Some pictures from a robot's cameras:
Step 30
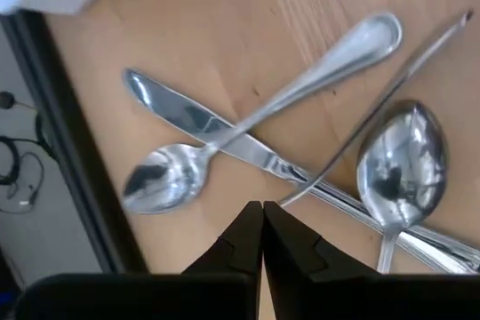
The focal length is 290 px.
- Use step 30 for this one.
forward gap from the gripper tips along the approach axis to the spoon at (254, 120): 2.6 inches
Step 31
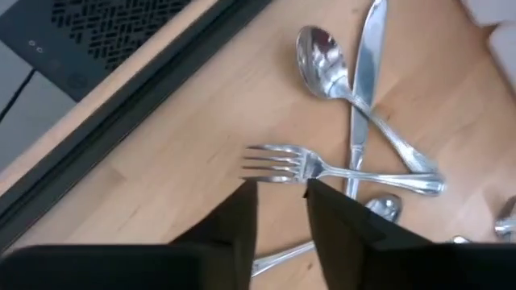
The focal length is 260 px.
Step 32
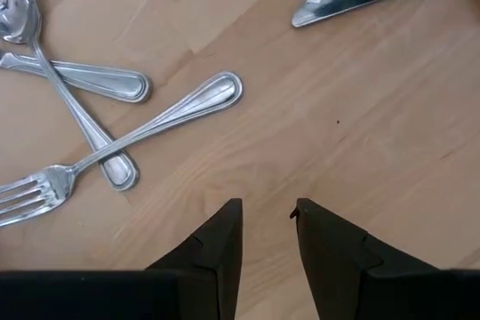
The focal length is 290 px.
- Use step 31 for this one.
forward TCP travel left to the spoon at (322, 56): 3.7 inches
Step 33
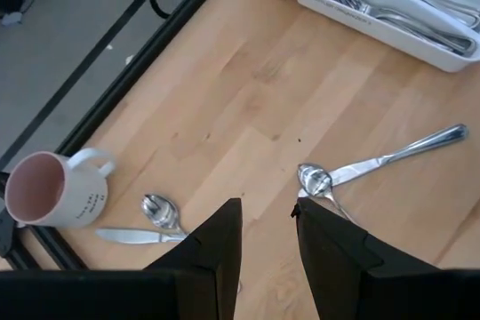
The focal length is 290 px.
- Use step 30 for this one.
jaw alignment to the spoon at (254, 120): left: 0.1 inches; up: 0.9 inches
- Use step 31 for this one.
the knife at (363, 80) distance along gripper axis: 4.3 inches
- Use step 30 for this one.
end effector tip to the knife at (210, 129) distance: 3.3 inches
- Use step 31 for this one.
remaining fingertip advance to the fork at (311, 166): 3.3 inches
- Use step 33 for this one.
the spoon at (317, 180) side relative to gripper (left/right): right
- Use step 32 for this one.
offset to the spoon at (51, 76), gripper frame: left: 5.3 inches; up: 1.8 inches; forward: 3.9 inches
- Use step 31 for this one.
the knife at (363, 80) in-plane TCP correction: right: 2.7 inches; up: 1.4 inches
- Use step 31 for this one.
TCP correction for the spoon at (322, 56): right: 1.3 inches; up: 2.1 inches
